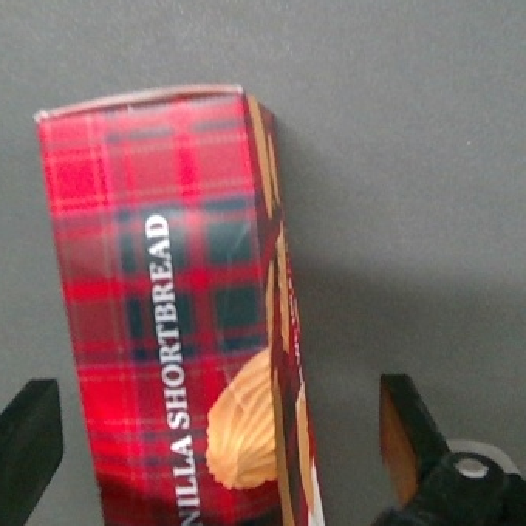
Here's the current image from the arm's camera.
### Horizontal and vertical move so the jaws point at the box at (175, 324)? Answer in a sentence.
The in-plane displacement between the gripper axis and the box at (175, 324) amounts to 0.004 m to the left and 0.035 m up.

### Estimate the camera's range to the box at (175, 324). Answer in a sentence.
Seen from the camera, the box at (175, 324) lies at a depth of 0.115 m.

